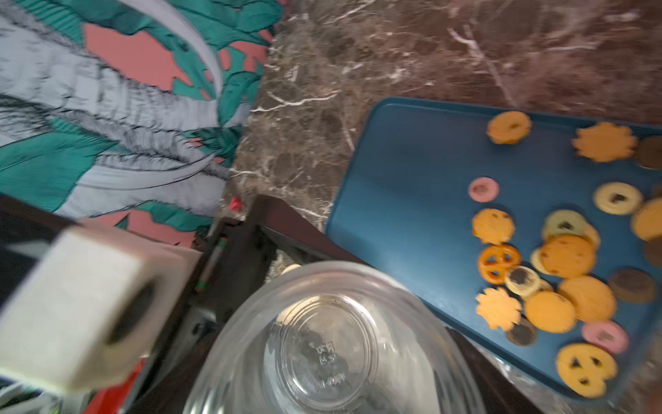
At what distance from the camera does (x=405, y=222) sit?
0.36 metres

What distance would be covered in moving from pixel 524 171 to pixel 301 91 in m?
0.44

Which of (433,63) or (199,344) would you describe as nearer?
(199,344)

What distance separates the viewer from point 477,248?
0.30 meters

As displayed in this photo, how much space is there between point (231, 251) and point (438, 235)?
0.962 feet

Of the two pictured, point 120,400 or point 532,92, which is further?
point 532,92

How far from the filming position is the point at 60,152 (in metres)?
0.43

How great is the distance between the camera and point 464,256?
12.22 inches

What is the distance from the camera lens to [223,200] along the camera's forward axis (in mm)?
628

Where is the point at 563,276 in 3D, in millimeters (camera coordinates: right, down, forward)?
(253, 63, 248)

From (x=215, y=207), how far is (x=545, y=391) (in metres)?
0.75

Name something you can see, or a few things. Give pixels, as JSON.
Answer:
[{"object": "jar", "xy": [322, 351]}]

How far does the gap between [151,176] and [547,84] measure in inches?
29.34

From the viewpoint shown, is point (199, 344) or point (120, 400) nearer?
point (199, 344)

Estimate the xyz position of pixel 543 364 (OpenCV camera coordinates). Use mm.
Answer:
(238, 155, 254)

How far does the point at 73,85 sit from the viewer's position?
41.9cm

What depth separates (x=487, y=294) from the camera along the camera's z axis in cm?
28.3

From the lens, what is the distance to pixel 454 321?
30.6 cm
